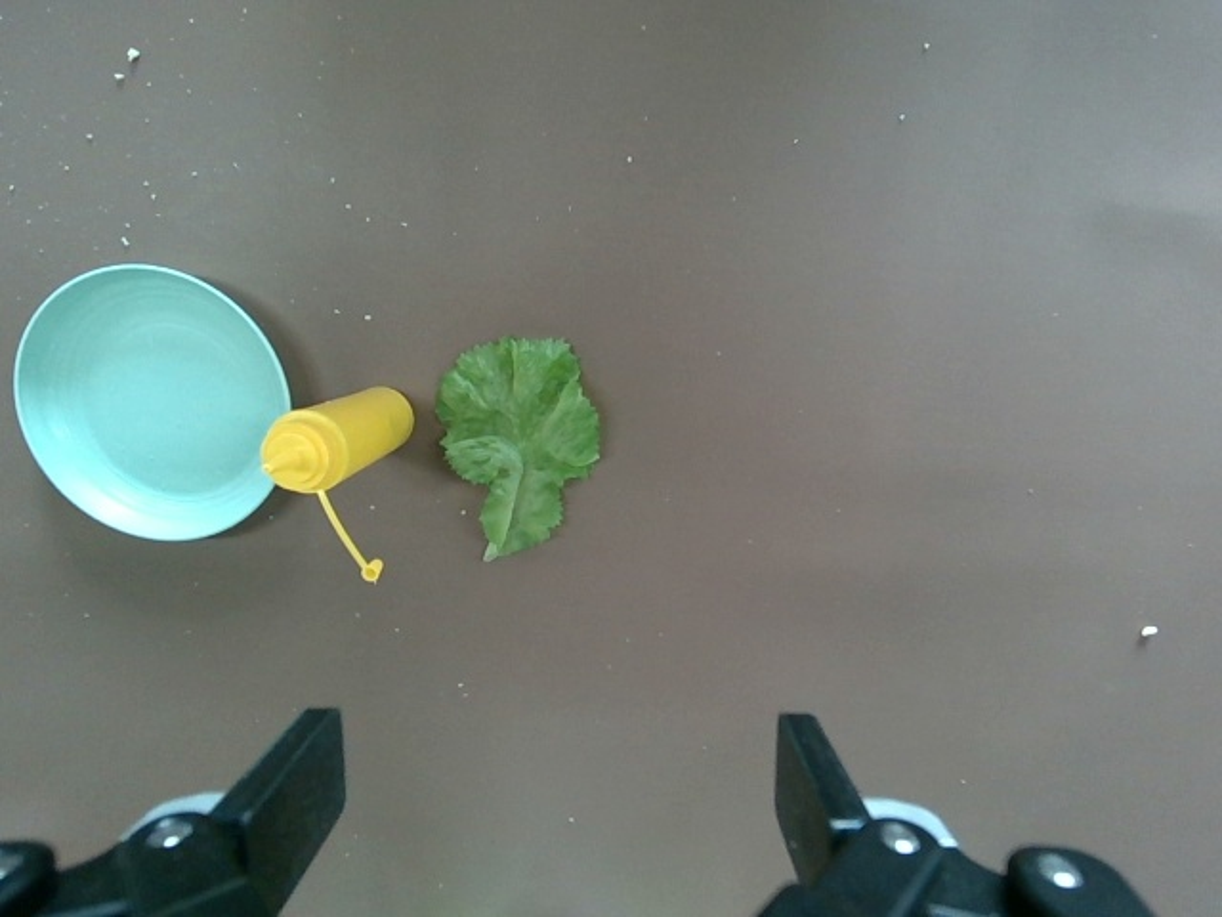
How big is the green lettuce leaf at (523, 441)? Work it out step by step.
True size ≈ 14.2 cm
Opposite edges: (488, 345), (555, 525)
Size in pixels = √((555 - 488)² + (525 - 345)²) = 192 px
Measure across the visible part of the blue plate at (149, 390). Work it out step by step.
True size ≈ 19.6 cm
Opposite edges: (121, 530), (176, 272)
Size in pixels = √((176 - 121)² + (530 - 272)²) = 264 px
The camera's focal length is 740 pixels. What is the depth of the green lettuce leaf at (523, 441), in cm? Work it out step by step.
Depth = focal length · true size / size in pixels = 740 · 14.2 / 192 = 54.7 cm
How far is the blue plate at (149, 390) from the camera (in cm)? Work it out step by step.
Depth = focal length · true size / size in pixels = 740 · 19.6 / 264 = 54.9 cm
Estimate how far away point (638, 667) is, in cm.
58.8
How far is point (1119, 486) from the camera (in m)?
0.551
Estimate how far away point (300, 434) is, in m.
0.397
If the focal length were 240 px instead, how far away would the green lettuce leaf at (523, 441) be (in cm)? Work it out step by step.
Depth = focal length · true size / size in pixels = 240 · 14.2 / 192 = 17.8 cm
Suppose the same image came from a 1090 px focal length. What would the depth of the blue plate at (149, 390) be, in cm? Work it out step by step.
Depth = focal length · true size / size in pixels = 1090 · 19.6 / 264 = 80.9 cm
